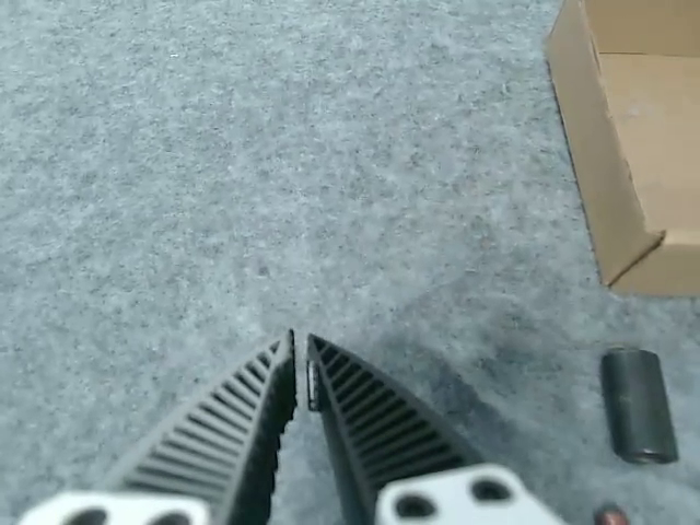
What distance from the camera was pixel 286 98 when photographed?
257 mm

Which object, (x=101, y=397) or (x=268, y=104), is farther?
(x=268, y=104)

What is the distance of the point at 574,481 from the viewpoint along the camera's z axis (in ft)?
0.532

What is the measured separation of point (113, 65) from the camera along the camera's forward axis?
0.902 ft

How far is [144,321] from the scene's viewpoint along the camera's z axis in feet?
0.640

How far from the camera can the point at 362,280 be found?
20.2 cm

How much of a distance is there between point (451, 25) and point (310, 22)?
0.268 feet

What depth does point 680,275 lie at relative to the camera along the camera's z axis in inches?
6.98

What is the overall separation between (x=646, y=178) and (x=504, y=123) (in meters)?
0.069

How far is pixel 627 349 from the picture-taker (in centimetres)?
18.5

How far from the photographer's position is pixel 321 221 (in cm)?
21.7

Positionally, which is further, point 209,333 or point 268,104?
point 268,104

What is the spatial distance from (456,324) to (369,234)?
0.054m

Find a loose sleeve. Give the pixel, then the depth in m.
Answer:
(638,405), 0.163 m

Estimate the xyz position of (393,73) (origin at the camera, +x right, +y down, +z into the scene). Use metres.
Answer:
(0.024, -0.103, 0.265)

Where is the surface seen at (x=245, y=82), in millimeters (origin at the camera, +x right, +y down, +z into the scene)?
(-55, -98, 265)

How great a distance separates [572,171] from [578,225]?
3.1 centimetres

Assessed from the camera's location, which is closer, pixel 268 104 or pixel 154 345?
pixel 154 345
